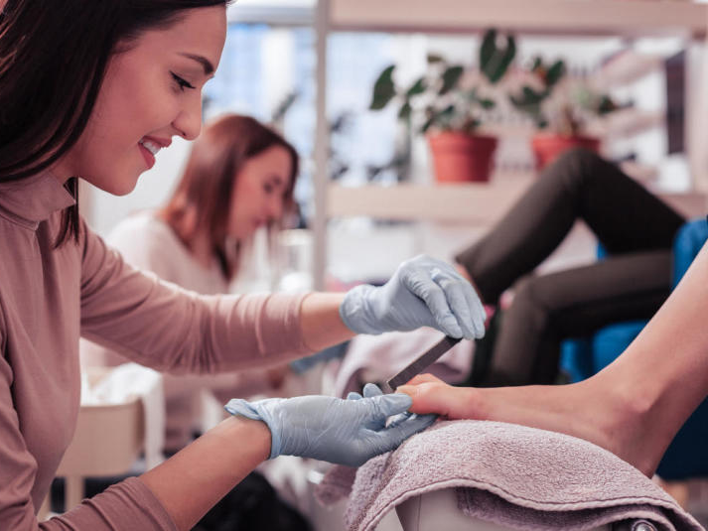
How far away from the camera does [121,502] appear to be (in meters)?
0.70

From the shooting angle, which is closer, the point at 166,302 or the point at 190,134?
the point at 190,134

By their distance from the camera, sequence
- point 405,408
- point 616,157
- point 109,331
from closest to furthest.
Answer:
point 405,408 → point 109,331 → point 616,157

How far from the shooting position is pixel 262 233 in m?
2.35

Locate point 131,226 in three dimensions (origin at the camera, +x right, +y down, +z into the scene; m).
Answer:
(-0.52, -0.09, 1.98)

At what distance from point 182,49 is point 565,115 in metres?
1.69

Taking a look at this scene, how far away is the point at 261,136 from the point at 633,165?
113 centimetres

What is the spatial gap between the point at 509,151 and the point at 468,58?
59 centimetres

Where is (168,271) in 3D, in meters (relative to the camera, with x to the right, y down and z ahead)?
(-0.43, 0.01, 1.97)

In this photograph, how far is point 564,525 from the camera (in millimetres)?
607

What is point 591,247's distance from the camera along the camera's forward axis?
9.70 ft

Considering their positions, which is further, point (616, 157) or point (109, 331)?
point (616, 157)

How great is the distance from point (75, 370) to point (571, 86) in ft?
6.81

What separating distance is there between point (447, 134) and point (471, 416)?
153cm

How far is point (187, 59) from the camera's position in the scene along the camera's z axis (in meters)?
0.78

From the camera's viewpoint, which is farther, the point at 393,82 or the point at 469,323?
the point at 393,82

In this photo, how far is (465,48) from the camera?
3628 millimetres

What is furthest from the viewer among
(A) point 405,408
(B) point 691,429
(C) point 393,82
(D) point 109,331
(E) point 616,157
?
(E) point 616,157

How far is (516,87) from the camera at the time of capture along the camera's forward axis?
2.96 metres

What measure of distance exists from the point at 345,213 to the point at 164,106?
4.78 ft

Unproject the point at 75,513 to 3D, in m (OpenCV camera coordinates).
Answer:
(-0.23, 0.20, 0.70)

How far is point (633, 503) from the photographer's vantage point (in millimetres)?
600

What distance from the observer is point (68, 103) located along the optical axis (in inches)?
28.9
